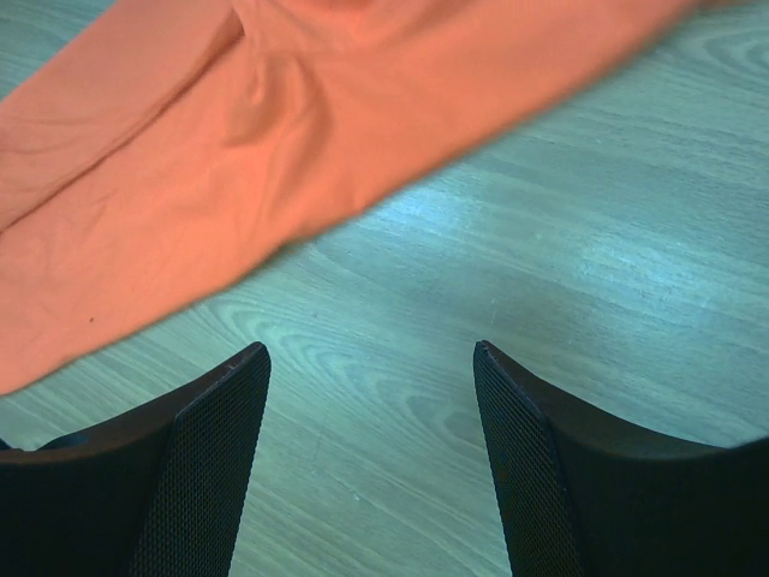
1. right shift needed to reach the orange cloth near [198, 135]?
No
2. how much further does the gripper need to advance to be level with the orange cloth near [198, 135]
20.1 cm
